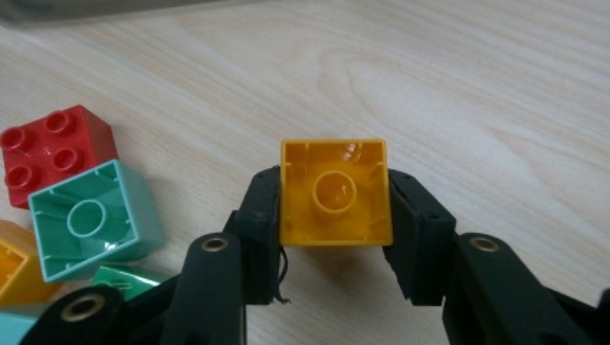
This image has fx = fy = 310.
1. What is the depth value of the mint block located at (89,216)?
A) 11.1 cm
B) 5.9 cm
A)
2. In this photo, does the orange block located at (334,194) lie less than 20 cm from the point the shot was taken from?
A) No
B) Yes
B)
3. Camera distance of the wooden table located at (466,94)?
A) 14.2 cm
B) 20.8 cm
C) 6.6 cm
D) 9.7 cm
A)
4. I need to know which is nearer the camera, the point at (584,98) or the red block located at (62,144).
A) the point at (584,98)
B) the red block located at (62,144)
B)
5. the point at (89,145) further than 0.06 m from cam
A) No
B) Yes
B)
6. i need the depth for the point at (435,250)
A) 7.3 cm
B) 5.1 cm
A)
